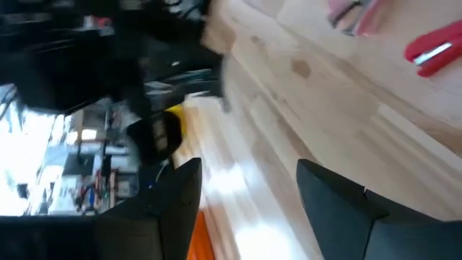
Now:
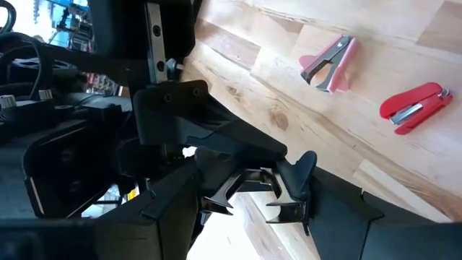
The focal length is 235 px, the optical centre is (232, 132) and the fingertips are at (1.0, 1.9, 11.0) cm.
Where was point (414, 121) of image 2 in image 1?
[441, 62]
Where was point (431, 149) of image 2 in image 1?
[454, 90]
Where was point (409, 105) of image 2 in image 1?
[437, 45]
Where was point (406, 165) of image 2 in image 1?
[424, 107]
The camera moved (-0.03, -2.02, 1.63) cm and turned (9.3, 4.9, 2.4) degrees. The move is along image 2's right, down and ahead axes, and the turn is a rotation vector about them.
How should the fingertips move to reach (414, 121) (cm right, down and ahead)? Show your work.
Same point in image 1: (441, 62)
Lens distortion: small, but the shift is too small to rely on once the turn is undone
Depth by eye: about 16.9 cm
Right of the camera: about 13.3 cm
Down from the camera: about -0.8 cm
From the fingertips = (right, down, depth) - fingertips = (13.3, -0.8, 16.9) - (1.0, 1.9, 11.0) = (12.3, -2.7, 5.9) cm
Between the fingers? no
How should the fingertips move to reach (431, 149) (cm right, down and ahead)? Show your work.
Same point in image 1: (454, 90)
Lens distortion: small
Without the rotation = (454, 90) rotated by (-9.3, -4.9, -2.4) degrees = (414, 122)
Parallax in y = 122 - 149 = -27 px
Pixels from centre = 122 - 132 = -10 px
Depth = (focal length * move down - pixels from centre * move ahead) / parallax = (235 * (-2.02) - (-10) * 1.63) / (-27) = (-474.7 - (-16.3)) / (-27) = -458.4 / (-27) = 17.0 cm
Right of the camera: about 14.6 cm
Down from the camera: about 1.2 cm
From the fingertips = (right, down, depth) - fingertips = (14.6, 1.2, 17.0) - (1.0, 1.9, 11.0) = (13.6, -0.7, 6.0) cm
Between the fingers? no
